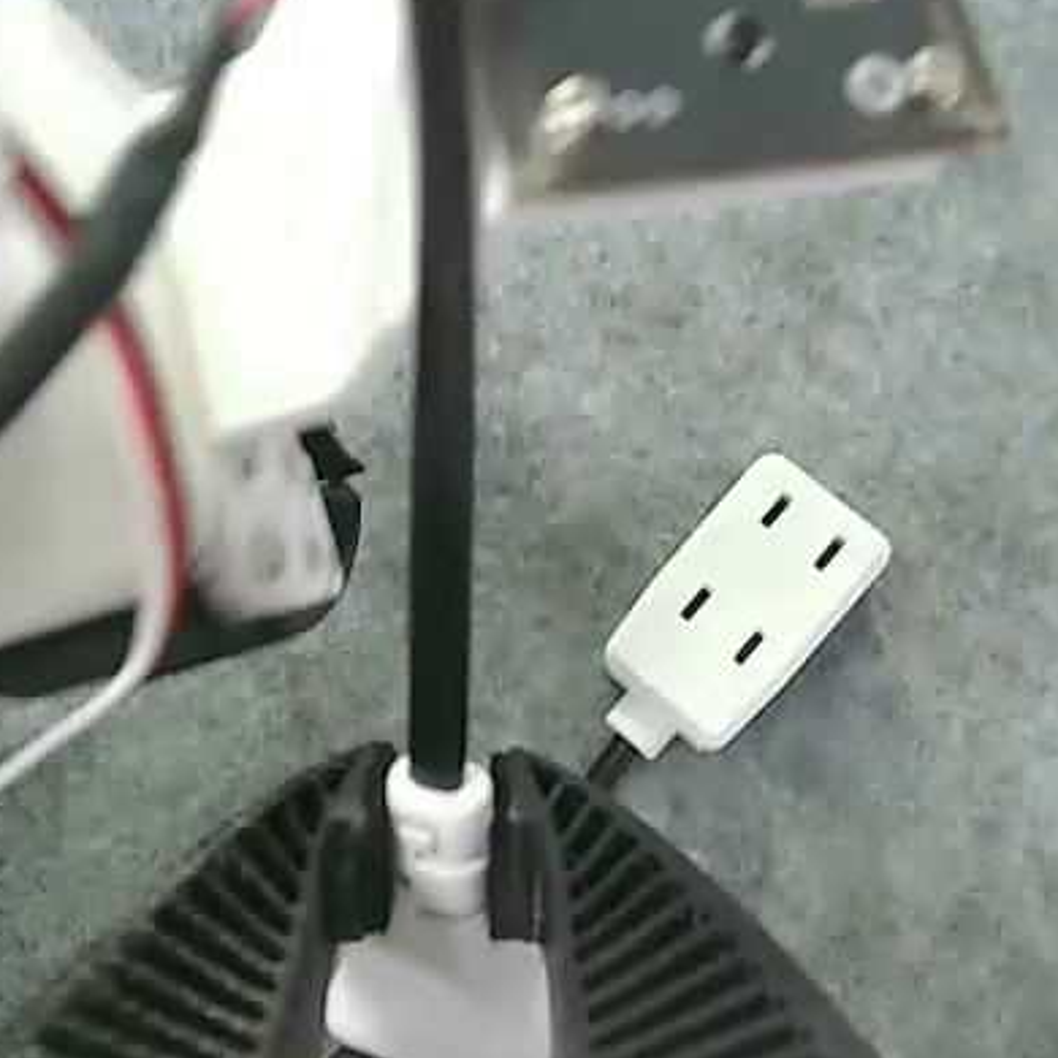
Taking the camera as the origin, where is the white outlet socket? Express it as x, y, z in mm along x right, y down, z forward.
(47, 5, 224)
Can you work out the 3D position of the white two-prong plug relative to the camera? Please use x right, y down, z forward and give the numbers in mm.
(-6, 47, 141)
